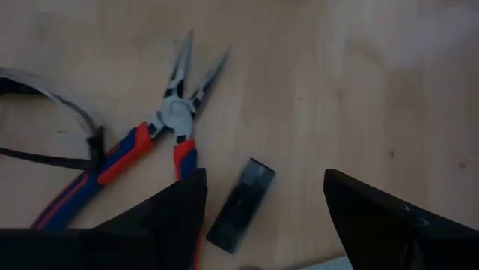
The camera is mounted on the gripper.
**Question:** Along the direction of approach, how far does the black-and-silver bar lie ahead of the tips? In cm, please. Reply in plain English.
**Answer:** Counting only the direction the gripper points, the black-and-silver bar is ahead of the jaw tips by 4.8 centimetres.

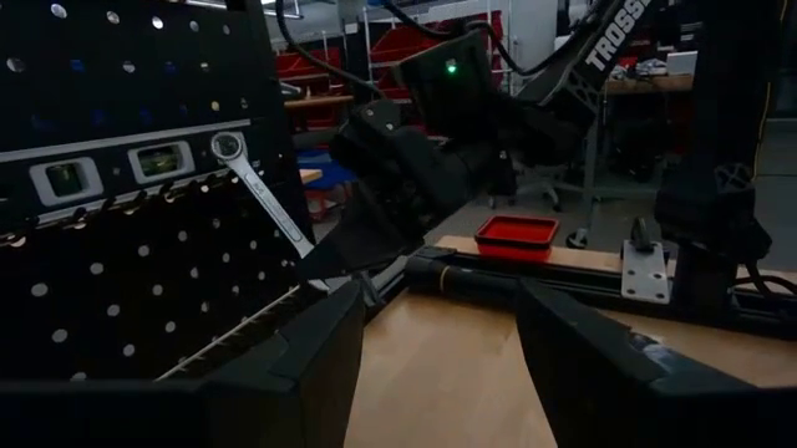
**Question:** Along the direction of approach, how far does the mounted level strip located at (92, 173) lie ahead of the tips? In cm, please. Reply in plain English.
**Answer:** Counting only the direction the gripper points, the mounted level strip located at (92, 173) is ahead of the jaw tips by 14.6 centimetres.

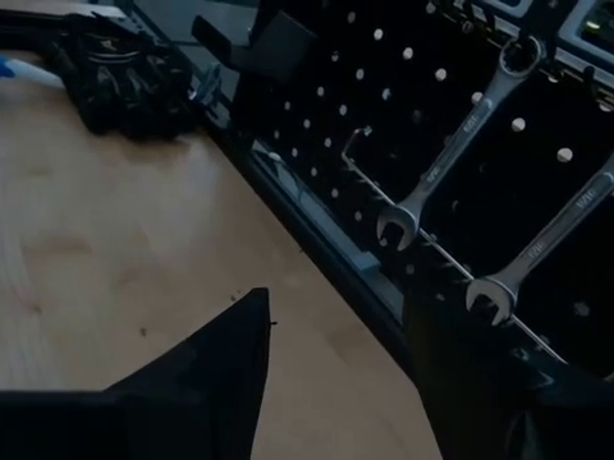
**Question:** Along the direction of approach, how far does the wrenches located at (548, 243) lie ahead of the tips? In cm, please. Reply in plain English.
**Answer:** Counting only the direction the gripper points, the wrenches located at (548, 243) is ahead of the jaw tips by 11.2 centimetres.

